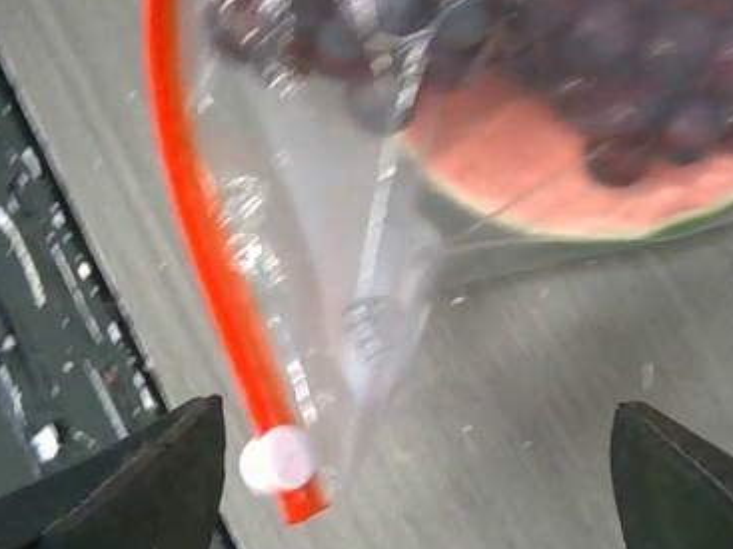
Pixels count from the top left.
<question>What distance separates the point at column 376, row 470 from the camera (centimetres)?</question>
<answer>30.5 cm or so.</answer>
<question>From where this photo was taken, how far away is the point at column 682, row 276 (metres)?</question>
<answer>The camera is 0.281 m from the point at column 682, row 276.</answer>
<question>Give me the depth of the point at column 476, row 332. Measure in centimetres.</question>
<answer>Depth: 30.0 cm.</answer>
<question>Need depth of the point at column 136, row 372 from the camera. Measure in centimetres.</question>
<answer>Its depth is about 33.9 cm.</answer>
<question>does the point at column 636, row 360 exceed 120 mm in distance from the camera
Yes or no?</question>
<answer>yes</answer>
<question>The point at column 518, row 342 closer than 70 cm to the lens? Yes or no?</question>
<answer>yes</answer>
